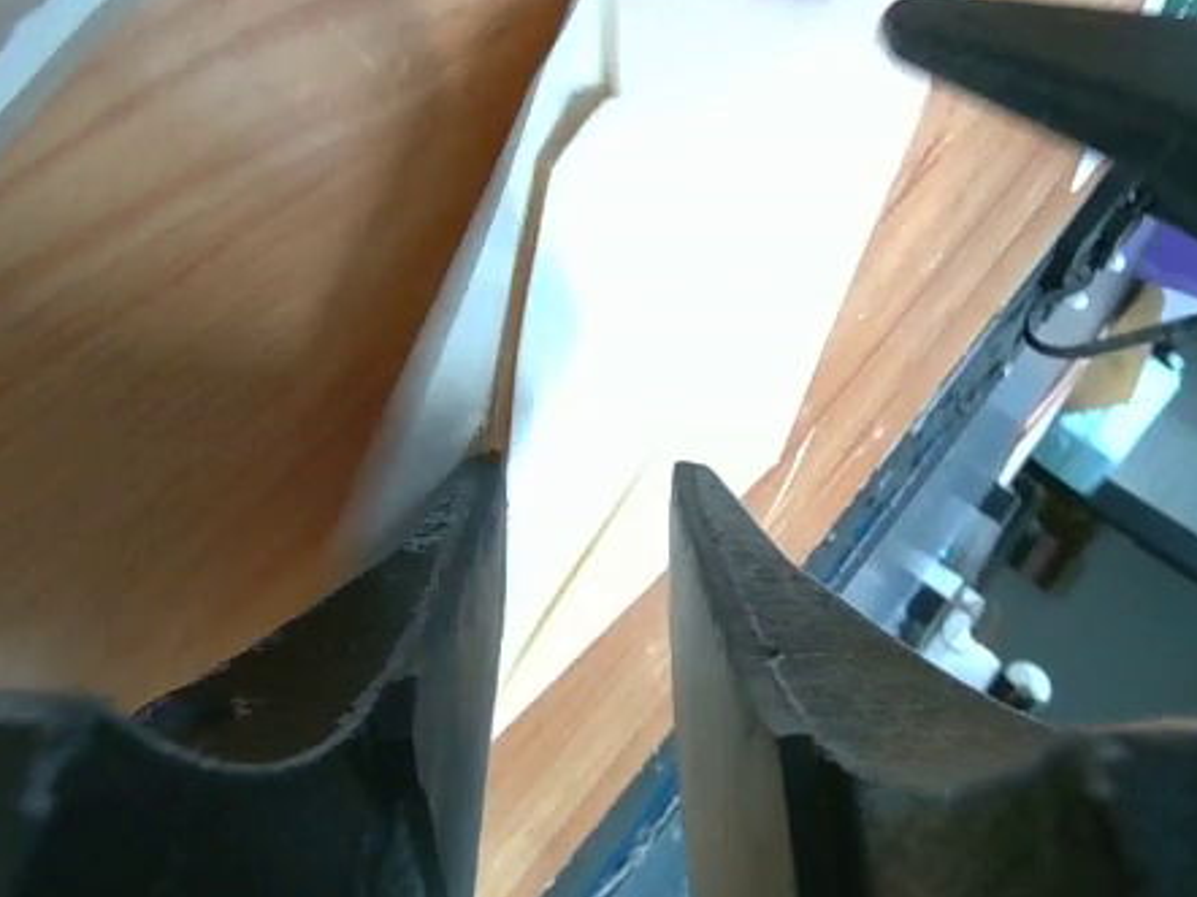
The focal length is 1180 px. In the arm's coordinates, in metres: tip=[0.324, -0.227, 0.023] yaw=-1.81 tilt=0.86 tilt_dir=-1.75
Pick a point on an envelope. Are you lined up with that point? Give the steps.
Envelope: at (629, 326)
Where the gripper would land if it went straight down: (511, 427)
Error right in the picture ≈ 0.025 m
Error up in the picture ≈ -0.002 m
Picture right, in the arm's axes = (cos(yaw), sin(yaw)) = (cos(-1.81), sin(-1.81)) = (-0.237, -0.972)
Picture up, in the arm's axes = (-sin(yaw), cos(yaw)) = (0.972, -0.237)
Move = error right * picture right + error up * picture up = 0.025 * (-0.237, -0.972) + (-0.002) * (0.972, -0.237) = (-0.008, -0.024) m
New position = tip + move = (0.324, -0.227) + (-0.008, -0.024) = (0.316, -0.251) m
Length of the move = sqrt((-0.008)^2 + (-0.024)^2) = 0.025 m
Lined up (within 0.02 m)? 0.025 >= 0.02, so no
